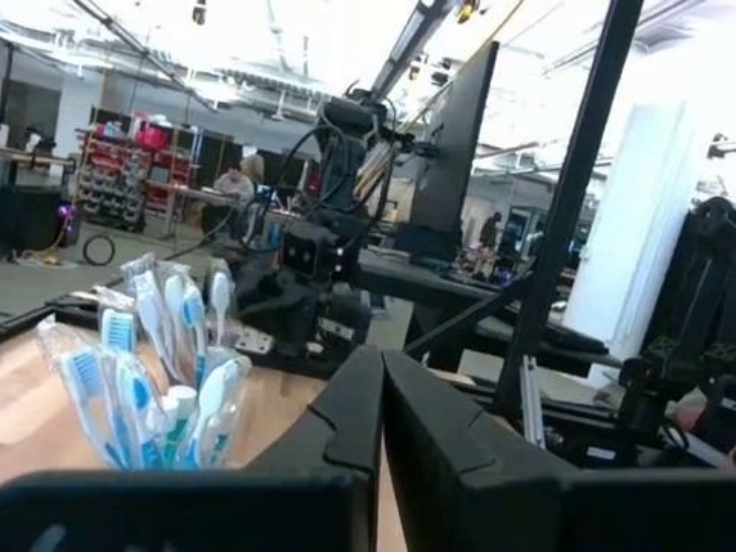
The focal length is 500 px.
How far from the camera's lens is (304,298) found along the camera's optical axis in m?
0.51

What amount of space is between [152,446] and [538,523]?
303mm

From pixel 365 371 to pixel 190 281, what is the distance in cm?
33.9

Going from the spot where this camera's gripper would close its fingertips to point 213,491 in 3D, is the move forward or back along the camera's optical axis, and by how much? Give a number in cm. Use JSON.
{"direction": "back", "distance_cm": 7.6}

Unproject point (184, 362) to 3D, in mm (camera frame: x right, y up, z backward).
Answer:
(-150, -71, -395)

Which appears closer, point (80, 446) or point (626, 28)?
point (80, 446)

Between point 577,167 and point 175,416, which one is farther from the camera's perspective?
point 577,167

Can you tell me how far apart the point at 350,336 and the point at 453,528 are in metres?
0.48

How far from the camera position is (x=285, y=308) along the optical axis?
19.66 inches

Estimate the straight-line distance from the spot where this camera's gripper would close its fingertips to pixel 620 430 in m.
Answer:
0.93

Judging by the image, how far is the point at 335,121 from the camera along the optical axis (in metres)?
0.68

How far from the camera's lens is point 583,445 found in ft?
2.87

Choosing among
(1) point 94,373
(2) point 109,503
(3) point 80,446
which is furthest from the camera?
(3) point 80,446

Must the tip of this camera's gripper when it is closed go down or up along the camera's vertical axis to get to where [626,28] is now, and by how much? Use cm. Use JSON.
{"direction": "up", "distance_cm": 35.9}

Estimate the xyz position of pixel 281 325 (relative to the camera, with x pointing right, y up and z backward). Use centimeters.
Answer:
(-9.0, -5.1, -50.8)

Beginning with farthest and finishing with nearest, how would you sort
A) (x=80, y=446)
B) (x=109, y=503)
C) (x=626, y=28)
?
(x=626, y=28), (x=80, y=446), (x=109, y=503)

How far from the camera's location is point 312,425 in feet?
0.22

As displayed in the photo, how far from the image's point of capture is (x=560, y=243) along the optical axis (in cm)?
76.2

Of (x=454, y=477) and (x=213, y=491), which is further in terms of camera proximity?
(x=454, y=477)

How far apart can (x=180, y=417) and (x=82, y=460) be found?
0.743ft

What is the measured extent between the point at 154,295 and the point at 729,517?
411mm

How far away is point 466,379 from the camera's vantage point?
0.92m

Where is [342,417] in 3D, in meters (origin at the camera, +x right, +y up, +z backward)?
(-0.004, -0.021, -0.072)

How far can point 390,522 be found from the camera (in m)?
0.48

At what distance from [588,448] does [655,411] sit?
0.14m

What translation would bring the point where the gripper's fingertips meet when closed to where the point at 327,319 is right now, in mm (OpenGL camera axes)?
(-47, -27, -419)

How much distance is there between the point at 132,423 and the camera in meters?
0.27
